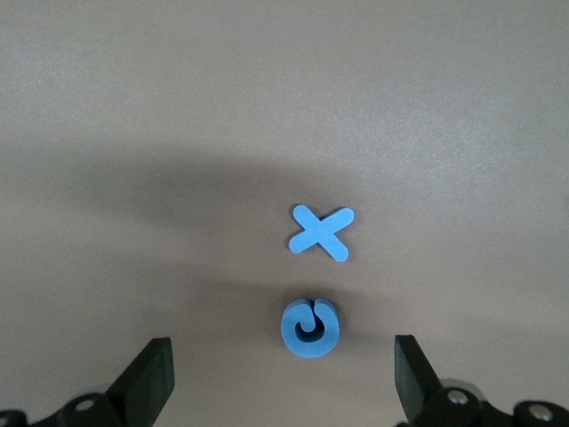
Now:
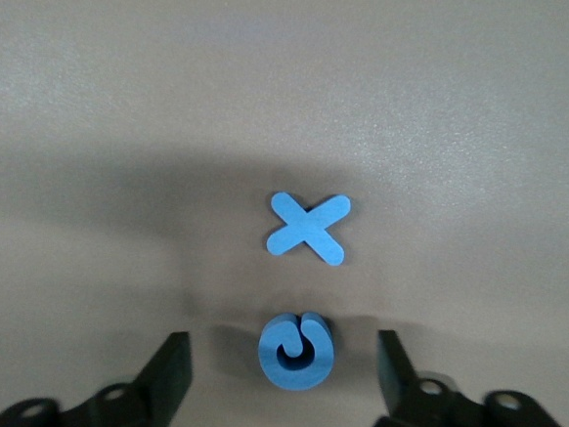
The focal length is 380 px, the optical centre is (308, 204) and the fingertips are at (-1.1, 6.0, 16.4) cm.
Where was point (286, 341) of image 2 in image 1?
[302, 319]
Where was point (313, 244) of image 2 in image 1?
[324, 245]
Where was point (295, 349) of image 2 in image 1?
[309, 325]
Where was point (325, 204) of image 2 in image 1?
[334, 215]
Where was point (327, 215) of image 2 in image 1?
[335, 223]
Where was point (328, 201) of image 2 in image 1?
[336, 212]
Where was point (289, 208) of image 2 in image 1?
[307, 217]
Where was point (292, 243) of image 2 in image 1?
[309, 244]
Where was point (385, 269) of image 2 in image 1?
[381, 265]
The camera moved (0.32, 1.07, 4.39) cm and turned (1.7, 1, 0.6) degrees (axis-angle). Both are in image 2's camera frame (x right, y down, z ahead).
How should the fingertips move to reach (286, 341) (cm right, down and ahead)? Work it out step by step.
In image 1: (302, 319)
Lens distortion: small
Without the rotation = (302, 319) rotated by (-1.7, -1, -0.6) degrees = (297, 332)
Shift in x = 297 - 286 = 11 px
Pixels from centre = 297 - 308 = -11 px
Depth = (focal length * move right - pixels from centre * move ahead) / shift = (380 * 0.32 - (-11) * 4.39) / 11 = (121.6 - (-48.29)) / 11 = 169.89 / 11 = 15.4 cm
Right of the camera = (x - centre x) * depth / focal length = (286 - 308) * 15.4 / 380 = -0.9 cm
Down from the camera = (y - centre y) * depth / focal length = (341 - 204) * 15.4 / 380 = 5.6 cm
From the fingertips = (right, down, depth) - fingertips = (-0.9, 5.6, 15.4) - (-1.1, 6.0, 16.4) = (0.2, -0.4, -1.0) cm
Would the fingertips close on that exact spot? yes
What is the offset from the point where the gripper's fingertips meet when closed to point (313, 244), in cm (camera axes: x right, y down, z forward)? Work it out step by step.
In image 1: (324, 245)
Lens distortion: small
Without the rotation = (324, 245) rotated by (-1.7, -1, -0.6) degrees = (318, 256)
Shift in y = 256 - 244 = 12 px
Pixels from centre = 256 - 204 = 52 px
Depth = (focal length * move down - pixels from centre * move ahead) / shift = (380 * 1.07 - 52 * 4.39) / 12 = (406.6 - 228.28) / 12 = 178.32 / 12 = 14.9 cm
Right of the camera = (x - centre x) * depth / focal length = (313 - 308) * 14.9 / 380 = 0.2 cm
Down from the camera = (y - centre y) * depth / focal length = (244 - 204) * 14.9 / 380 = 1.6 cm
From the fingertips = (right, down, depth) - fingertips = (0.2, 1.6, 14.9) - (-1.1, 6.0, 16.4) = (1.3, -4.4, -1.5) cm
Would the fingertips close on that exact spot? no
